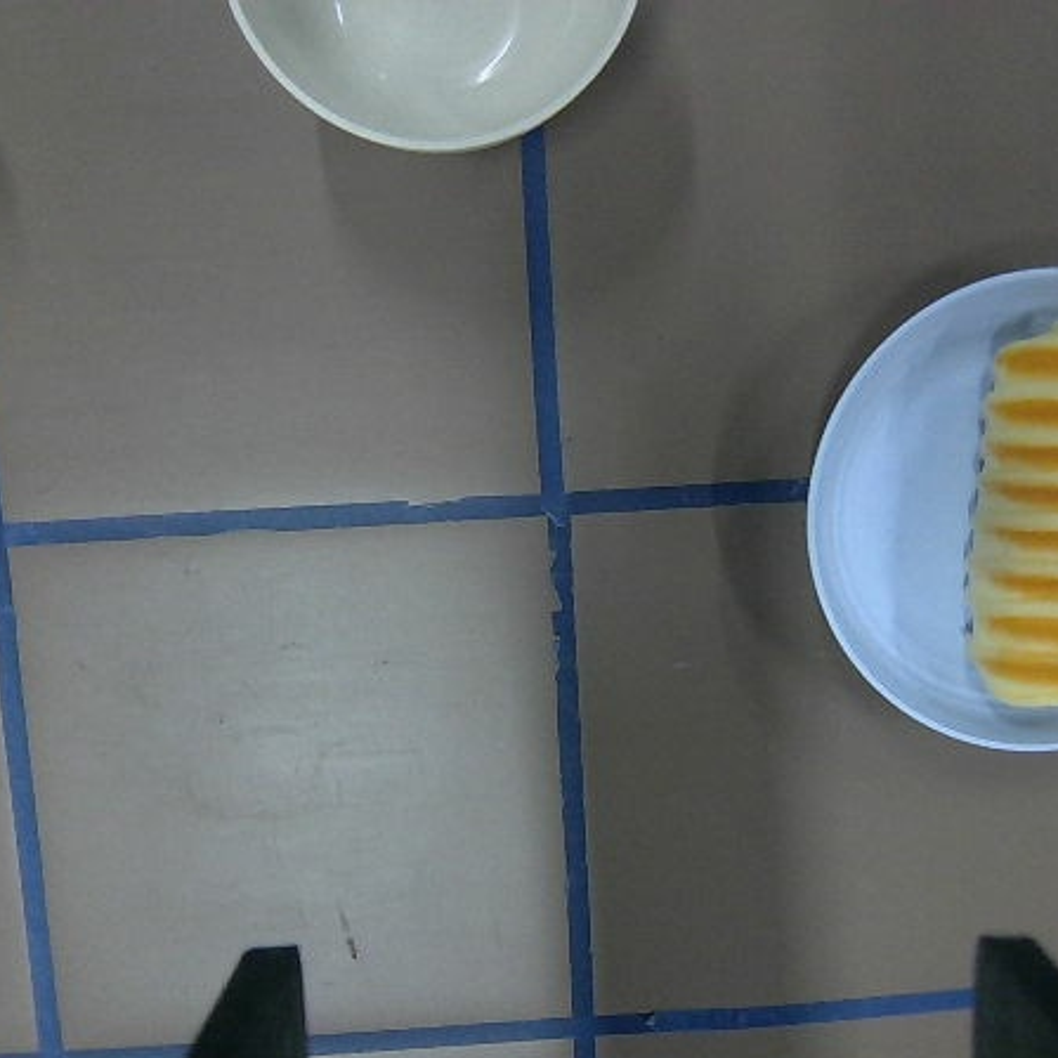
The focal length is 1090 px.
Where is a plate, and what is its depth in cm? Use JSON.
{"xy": [896, 466], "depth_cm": 47.2}
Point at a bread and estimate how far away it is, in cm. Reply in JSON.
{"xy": [1052, 560], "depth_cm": 45.0}
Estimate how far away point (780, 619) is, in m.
0.481
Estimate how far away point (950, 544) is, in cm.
47.8
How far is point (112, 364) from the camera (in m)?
0.458
